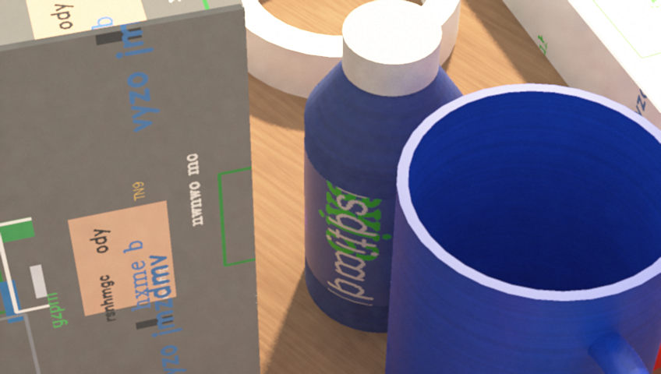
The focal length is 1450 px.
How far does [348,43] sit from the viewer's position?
1.425ft

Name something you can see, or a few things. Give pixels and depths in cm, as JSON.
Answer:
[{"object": "bottle", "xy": [365, 154], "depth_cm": 44.5}]

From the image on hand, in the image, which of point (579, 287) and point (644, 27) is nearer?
point (579, 287)

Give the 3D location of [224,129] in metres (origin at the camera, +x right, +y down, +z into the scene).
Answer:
(-0.023, -0.012, 0.312)

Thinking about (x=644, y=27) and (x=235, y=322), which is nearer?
(x=235, y=322)

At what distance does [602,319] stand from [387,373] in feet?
0.305

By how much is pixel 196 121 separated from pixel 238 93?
11 millimetres

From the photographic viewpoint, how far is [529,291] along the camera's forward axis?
36.9 cm

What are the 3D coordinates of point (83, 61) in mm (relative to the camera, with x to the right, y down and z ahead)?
(-49, -25, 287)

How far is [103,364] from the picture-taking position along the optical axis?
1.171ft

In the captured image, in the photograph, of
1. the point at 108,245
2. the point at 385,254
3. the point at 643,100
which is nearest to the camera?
the point at 108,245

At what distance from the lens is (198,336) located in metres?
0.360

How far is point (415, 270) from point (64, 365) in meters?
0.098

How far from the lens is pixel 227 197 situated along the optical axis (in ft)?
1.073

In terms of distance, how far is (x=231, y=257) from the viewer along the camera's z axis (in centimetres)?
34.2

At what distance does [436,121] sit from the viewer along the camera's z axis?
1.351 ft

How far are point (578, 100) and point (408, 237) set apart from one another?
0.072 m

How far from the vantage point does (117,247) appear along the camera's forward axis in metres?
0.328
